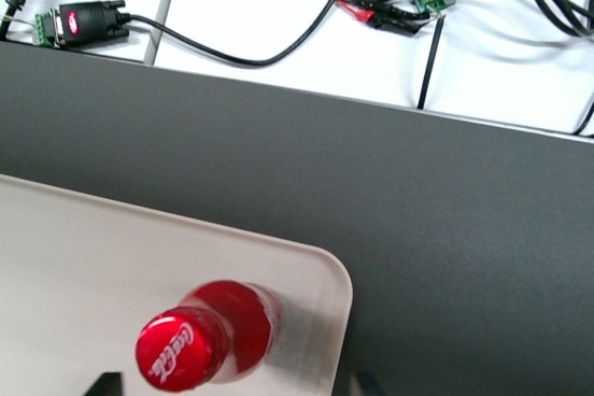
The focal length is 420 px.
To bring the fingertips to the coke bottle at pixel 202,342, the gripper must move 0.01 meters left, 0.02 meters up and 0.01 meters back.
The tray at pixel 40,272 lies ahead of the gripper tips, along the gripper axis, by 0.19 meters.
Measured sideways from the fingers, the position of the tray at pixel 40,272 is 0.17 meters left.
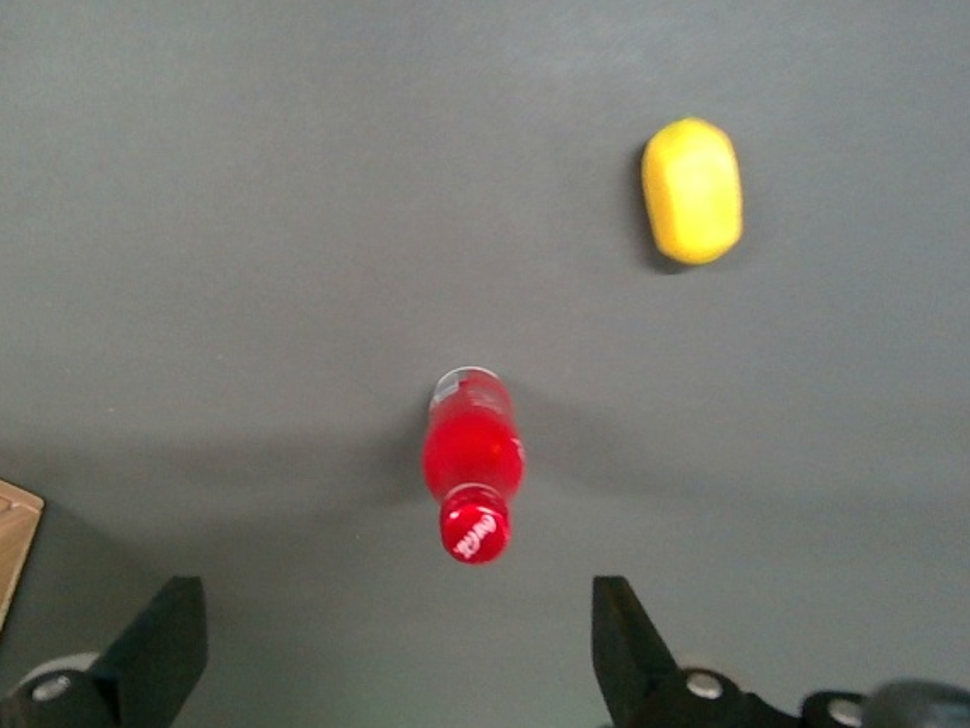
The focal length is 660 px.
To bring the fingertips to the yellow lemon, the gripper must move 0.15 meters right, 0.12 meters up and 0.23 meters forward.
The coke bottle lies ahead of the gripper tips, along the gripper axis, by 0.14 meters.
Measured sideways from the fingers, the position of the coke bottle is 0.03 meters right.
